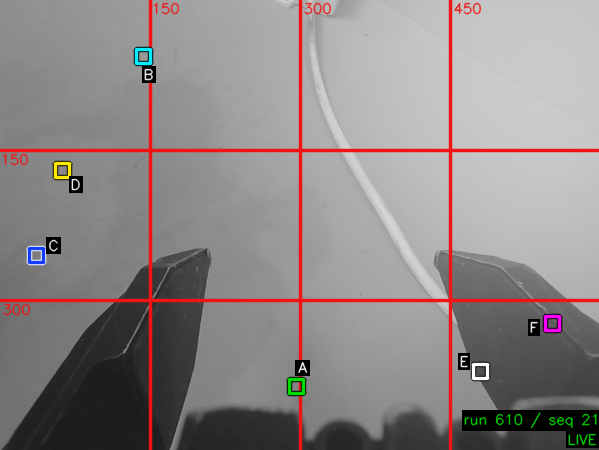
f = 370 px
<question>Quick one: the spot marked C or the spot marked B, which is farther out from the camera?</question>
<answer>Farther: the spot marked B</answer>
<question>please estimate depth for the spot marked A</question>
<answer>144 mm or so.</answer>
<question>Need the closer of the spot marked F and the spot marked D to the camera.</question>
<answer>Closer: the spot marked F</answer>
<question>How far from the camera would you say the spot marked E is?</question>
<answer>82 mm or so.</answer>
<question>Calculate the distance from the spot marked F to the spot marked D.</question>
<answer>Looks like 209 mm.</answer>
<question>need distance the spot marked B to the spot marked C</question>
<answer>The distance is about 141 mm.</answer>
